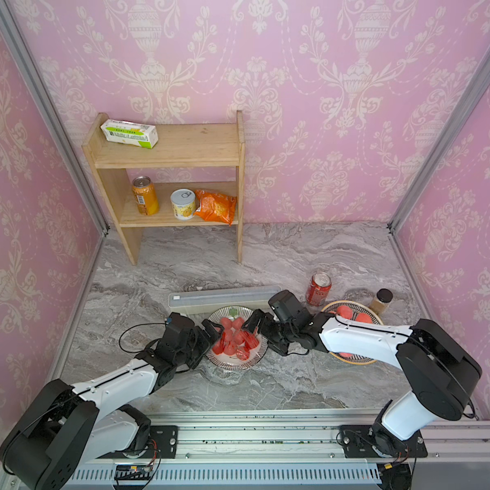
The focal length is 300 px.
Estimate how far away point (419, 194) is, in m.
1.108
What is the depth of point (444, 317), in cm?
98.7
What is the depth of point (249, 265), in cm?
110.5
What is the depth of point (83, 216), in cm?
112.5
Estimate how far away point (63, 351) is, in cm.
95.9
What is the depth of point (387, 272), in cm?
108.8
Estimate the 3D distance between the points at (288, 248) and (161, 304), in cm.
51.0
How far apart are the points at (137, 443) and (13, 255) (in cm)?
55.3
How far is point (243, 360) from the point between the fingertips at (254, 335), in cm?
7.8
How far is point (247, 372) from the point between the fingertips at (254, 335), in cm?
10.2
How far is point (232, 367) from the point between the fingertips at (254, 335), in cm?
10.8
